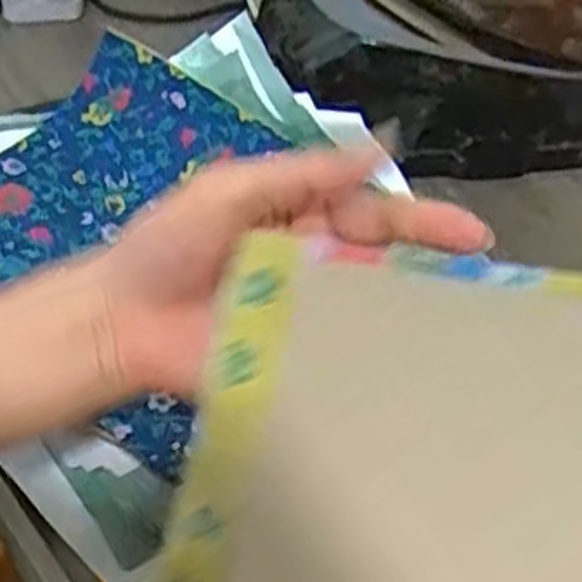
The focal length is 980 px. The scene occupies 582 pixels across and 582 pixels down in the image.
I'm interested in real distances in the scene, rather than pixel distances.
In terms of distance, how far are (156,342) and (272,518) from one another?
107mm

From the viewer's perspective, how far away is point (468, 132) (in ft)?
2.047

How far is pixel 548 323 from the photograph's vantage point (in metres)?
0.269

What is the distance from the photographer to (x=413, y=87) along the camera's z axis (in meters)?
0.605

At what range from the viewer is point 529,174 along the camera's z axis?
65.2cm

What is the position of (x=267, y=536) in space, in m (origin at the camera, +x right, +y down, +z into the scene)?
(-0.007, 0.072, 0.282)

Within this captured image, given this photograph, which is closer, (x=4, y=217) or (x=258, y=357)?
(x=258, y=357)

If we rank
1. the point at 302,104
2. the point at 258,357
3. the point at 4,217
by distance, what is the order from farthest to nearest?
the point at 302,104
the point at 4,217
the point at 258,357

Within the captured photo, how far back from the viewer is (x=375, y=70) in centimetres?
59.3

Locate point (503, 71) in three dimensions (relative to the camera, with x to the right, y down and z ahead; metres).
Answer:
(0.126, -0.131, 0.608)

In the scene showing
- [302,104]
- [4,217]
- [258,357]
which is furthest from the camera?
[302,104]

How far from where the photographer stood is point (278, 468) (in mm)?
285

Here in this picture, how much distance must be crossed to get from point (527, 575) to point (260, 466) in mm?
80

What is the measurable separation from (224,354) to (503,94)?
0.373 m

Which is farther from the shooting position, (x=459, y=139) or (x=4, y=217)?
(x=459, y=139)

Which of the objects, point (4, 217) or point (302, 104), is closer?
point (4, 217)

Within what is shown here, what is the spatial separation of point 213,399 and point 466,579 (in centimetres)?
9.0

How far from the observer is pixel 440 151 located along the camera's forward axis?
62.9 centimetres

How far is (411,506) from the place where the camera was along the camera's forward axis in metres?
0.270

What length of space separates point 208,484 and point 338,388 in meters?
0.049

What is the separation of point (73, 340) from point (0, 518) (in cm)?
88.8

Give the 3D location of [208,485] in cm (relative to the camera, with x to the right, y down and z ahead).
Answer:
(-2.5, 5.9, 29.1)

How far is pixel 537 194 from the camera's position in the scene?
657mm
